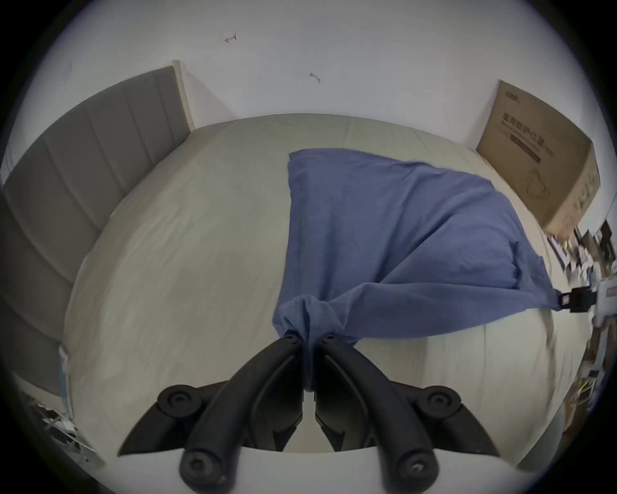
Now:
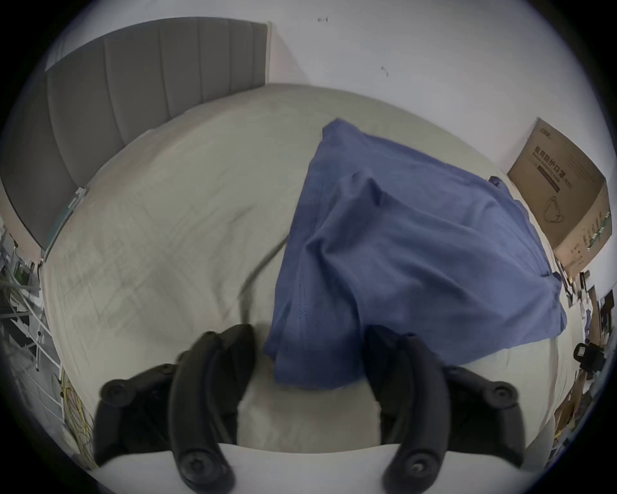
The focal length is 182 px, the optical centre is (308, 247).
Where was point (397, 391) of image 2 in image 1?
on the gripper
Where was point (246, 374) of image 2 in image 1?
on the gripper
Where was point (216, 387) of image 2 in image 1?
on the gripper
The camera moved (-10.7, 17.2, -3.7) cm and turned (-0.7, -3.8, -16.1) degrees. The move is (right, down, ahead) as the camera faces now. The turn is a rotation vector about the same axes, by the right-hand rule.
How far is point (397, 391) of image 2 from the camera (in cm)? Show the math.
In image 1: it moves with the camera, so can't triangulate
Depth ≈ 6.3 cm
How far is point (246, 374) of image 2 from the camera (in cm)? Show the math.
In image 1: it moves with the camera, so can't triangulate
Depth ≈ 9.0 cm
